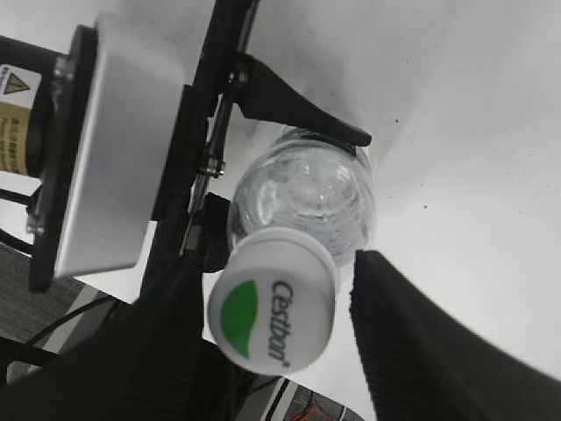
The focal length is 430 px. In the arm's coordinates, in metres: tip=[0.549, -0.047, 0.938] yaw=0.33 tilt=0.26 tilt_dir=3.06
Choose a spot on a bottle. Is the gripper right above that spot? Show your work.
Bottle: pixel (301, 218)
Where the gripper would land: (278, 285)
Error right in the picture ≈ 0.000 m
Error up in the picture ≈ 0.005 m
Picture right, in the arm's axes = (cos(yaw), sin(yaw)) = (cos(0.33), sin(0.33)) = (0.946, 0.324)
Picture up, in the arm's axes = (-sin(yaw), cos(yaw)) = (-0.324, 0.946)
Move = error right · picture right + error up · picture up = 0.000 · (0.946, 0.324) + 0.005 · (-0.324, 0.946) = (-0.002, 0.005) m
Target = tip + move = (0.549, -0.047) + (-0.002, 0.005) = (0.547, -0.042) m
Distance to move = √((-0.002)² + 0.005²) = 0.005 m
Lined up (within 0.02 m)? 0.005 < 0.02, so yes
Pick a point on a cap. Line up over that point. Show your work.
Cap: pixel (272, 304)
Where the gripper would land: (278, 285)
Error right in the picture ≈ 0.004 m
Error up in the picture ≈ 0.007 m (measured parallel to the ground, though from here the point appears below the landing spot)
Picture right, in the arm's axes = (cos(yaw), sin(yaw)) = (cos(0.33), sin(0.33)) = (0.946, 0.324)
Picture up, in the arm's axes = (-sin(yaw), cos(yaw)) = (-0.324, 0.946)
Move = error right · picture right + error up · picture up = 0.004 · (0.946, 0.324) + 0.007 · (-0.324, 0.946) = (0.002, 0.008) m
Target = tip + move = (0.549, -0.047) + (0.002, 0.008) = (0.551, -0.039) m
Distance to move = √(0.002² + 0.008²) = 0.008 m
Lined up already (within 0.02 m)? 0.008 < 0.02, so yes
